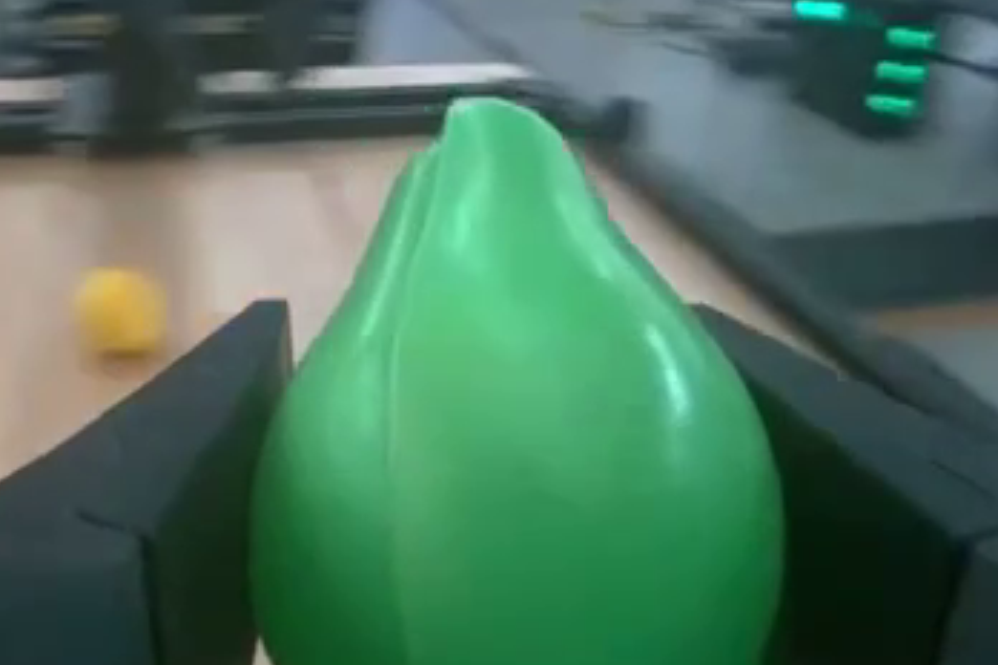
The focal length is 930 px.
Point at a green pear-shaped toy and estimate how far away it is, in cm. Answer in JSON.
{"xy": [514, 514], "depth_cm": 6.8}
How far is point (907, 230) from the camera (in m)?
2.622
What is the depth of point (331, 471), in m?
0.073
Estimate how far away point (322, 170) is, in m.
0.733
